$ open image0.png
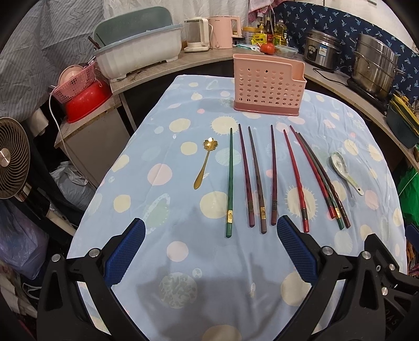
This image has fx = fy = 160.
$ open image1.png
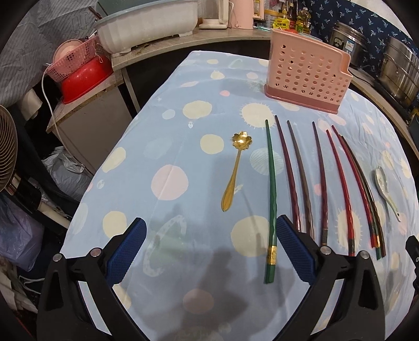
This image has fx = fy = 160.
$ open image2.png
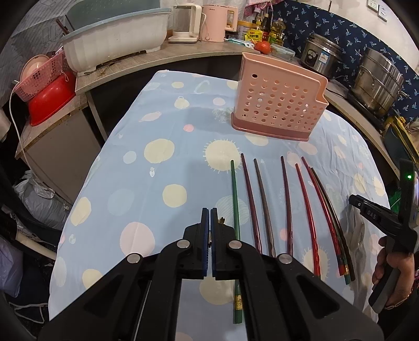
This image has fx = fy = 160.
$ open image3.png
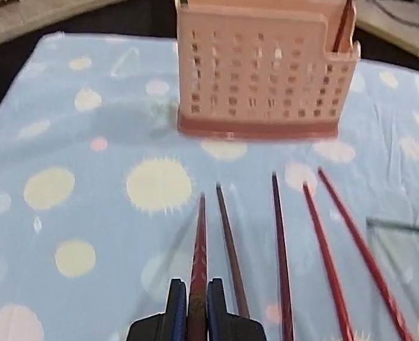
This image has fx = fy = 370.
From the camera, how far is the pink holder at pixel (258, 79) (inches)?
The image puts the pink holder at pixel (258, 79) at a depth of 13.9 inches.
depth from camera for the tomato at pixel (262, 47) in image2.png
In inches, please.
The camera depth at the tomato at pixel (262, 47) in image2.png is 26.8 inches.
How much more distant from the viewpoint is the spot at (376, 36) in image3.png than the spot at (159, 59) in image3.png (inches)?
The spot at (376, 36) in image3.png is more remote from the camera than the spot at (159, 59) in image3.png by 7.1 inches.
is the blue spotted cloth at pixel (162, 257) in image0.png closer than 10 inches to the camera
yep
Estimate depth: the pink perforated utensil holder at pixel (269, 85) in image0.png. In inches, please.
The pink perforated utensil holder at pixel (269, 85) in image0.png lies at roughly 13.1 inches from the camera.
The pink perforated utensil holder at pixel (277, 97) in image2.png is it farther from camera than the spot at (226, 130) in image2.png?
nope
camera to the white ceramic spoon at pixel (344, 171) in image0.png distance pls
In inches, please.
The white ceramic spoon at pixel (344, 171) in image0.png lies at roughly 10.0 inches from the camera.
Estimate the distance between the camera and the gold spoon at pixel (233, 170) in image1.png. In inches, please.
The distance from the camera to the gold spoon at pixel (233, 170) in image1.png comes out to 8.0 inches.
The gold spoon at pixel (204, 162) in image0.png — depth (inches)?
Relative to the camera, the gold spoon at pixel (204, 162) in image0.png sits at a depth of 11.7 inches.
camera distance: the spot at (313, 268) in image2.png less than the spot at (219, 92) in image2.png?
yep
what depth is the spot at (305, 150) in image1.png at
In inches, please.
Seen from the camera, the spot at (305, 150) in image1.png lies at a depth of 8.6 inches.
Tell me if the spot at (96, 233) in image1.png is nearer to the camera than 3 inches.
nope
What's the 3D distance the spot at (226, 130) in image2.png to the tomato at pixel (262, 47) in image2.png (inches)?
The segment joining the spot at (226, 130) in image2.png and the tomato at pixel (262, 47) in image2.png has a length of 30.4 inches.
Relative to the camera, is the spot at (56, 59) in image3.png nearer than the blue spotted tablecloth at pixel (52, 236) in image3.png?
nope
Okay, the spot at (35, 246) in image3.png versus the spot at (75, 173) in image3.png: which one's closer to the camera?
Depth-wise, of the spot at (35, 246) in image3.png and the spot at (75, 173) in image3.png, the nearer is the spot at (35, 246) in image3.png.
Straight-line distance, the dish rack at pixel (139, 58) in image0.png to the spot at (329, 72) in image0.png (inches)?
The estimated distance from the spot at (329, 72) in image0.png to the dish rack at pixel (139, 58) in image0.png is 43.0 inches.
